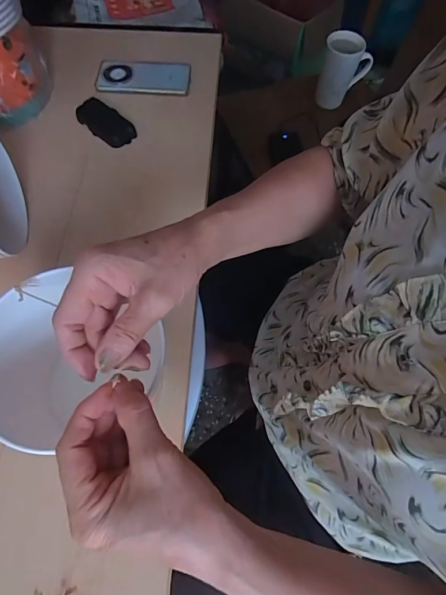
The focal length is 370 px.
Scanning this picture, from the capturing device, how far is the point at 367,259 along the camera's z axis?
0.295 metres

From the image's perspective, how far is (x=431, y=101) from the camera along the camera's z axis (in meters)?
0.285

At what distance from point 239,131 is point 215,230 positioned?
673 millimetres

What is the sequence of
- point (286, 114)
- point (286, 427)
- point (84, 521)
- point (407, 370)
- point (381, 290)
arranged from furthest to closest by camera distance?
point (286, 114) → point (286, 427) → point (381, 290) → point (407, 370) → point (84, 521)

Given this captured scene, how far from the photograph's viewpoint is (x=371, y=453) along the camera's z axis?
0.254 meters

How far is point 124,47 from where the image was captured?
2.553ft

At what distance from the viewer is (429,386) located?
0.757ft

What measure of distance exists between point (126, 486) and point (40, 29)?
88.0cm

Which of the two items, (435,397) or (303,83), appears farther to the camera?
(303,83)

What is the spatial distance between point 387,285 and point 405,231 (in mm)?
43

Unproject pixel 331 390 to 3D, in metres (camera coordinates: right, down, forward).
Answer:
(0.083, 0.071, 0.280)

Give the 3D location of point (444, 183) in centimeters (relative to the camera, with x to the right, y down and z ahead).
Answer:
(14.7, -7.6, 24.3)

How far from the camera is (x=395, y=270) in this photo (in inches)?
10.51

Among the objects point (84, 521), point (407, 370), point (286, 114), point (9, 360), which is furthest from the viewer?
point (286, 114)

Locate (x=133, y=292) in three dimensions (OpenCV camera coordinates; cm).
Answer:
(-6.2, -0.3, 25.5)

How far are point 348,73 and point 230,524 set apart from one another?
1012mm

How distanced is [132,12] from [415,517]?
1308 mm

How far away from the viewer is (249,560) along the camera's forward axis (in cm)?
21.5

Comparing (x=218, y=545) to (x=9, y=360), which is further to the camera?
(x=9, y=360)

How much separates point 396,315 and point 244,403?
0.876 m

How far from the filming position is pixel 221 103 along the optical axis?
85.4 centimetres

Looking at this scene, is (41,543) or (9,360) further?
(41,543)

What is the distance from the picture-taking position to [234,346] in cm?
108.3
